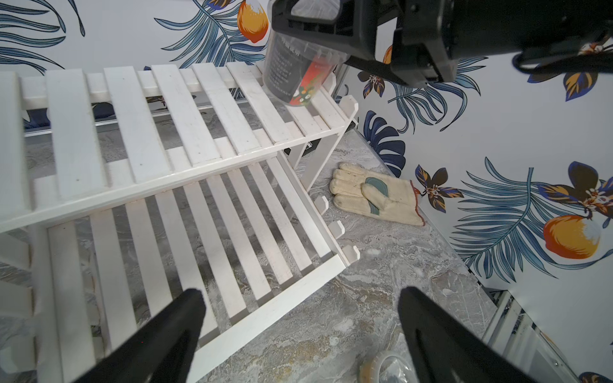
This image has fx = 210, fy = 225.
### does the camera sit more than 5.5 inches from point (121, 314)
Yes

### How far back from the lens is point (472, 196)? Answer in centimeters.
53.2 centimeters

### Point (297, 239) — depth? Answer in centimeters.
29.1 centimeters

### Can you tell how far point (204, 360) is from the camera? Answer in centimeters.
19.6 centimeters

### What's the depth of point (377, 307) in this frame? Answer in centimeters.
40.9 centimeters

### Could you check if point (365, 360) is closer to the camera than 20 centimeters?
No

